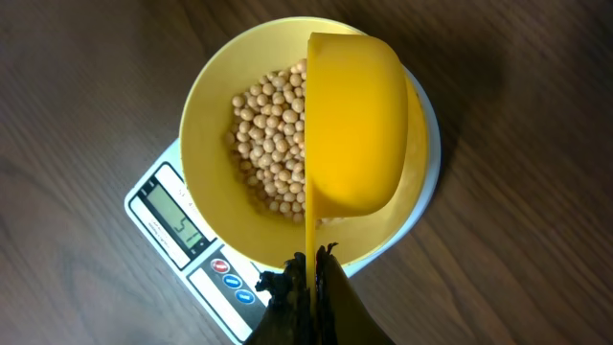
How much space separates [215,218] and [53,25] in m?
0.236

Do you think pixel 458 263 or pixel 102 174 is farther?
pixel 102 174

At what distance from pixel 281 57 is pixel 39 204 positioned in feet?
0.858

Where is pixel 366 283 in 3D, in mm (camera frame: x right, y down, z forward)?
(46, 83, 229)

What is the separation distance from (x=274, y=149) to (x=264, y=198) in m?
0.032

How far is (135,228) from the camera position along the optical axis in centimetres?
25.8

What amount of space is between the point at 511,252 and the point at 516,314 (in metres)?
0.045

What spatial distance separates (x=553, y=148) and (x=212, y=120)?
214 millimetres

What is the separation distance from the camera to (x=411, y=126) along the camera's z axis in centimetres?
13.5

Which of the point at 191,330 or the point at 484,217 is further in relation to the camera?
the point at 191,330

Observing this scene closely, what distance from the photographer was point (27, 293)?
0.932ft

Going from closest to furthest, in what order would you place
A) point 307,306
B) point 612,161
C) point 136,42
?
1. point 307,306
2. point 612,161
3. point 136,42

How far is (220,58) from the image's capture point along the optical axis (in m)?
0.150

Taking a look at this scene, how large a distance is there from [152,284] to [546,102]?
12.66 inches

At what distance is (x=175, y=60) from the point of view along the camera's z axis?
9.39 inches

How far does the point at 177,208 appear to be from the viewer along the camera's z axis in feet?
0.751

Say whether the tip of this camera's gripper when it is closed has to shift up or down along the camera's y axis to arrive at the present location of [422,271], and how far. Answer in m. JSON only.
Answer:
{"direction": "down", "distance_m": 0.037}

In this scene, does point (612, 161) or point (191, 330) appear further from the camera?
point (191, 330)

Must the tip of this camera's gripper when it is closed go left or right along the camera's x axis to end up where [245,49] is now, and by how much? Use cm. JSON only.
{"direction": "left", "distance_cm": 2.8}

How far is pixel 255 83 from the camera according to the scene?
0.178m

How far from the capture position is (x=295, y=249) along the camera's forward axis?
0.544 feet

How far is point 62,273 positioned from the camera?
275 mm

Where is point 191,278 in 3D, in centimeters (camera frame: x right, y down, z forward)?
(-8.6, 8.2, 23.7)

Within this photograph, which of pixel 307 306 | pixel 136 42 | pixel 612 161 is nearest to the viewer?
pixel 307 306

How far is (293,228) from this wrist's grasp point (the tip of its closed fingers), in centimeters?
8.9

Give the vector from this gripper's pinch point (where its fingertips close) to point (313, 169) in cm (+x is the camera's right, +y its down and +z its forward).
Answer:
(0.3, -3.5, -0.8)

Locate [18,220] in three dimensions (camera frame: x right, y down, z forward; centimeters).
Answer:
(-25.7, 4.5, 27.8)
